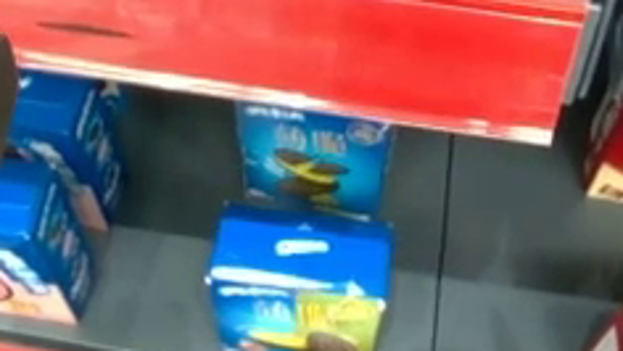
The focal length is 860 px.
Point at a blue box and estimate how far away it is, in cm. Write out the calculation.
Position in the image: (299, 270)
Edge pixels: (210, 276), (387, 301)
Apparent size = sqrt((387 - 210)^2 + (301 - 276)^2) = 179 px
Real size ≈ 9.9 cm
Depth = focal length * real size / apparent size = 860 * 9.9 / 179 = 47.6 cm
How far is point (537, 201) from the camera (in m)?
0.624
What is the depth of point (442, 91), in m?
0.226
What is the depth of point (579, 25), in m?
0.208
